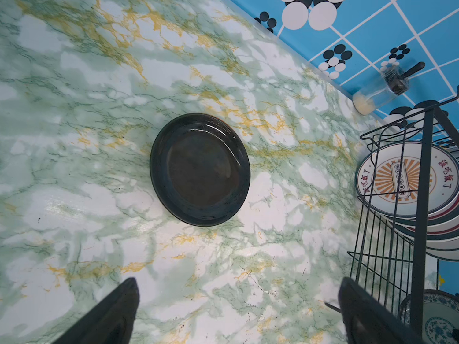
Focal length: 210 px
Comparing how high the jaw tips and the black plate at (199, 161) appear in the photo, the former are lower.
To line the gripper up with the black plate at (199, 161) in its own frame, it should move 5.2 centimeters left and 3.6 centimeters down.
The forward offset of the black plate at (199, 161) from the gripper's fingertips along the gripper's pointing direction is 21.8 centimeters.
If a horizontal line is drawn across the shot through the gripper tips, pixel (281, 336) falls below it.
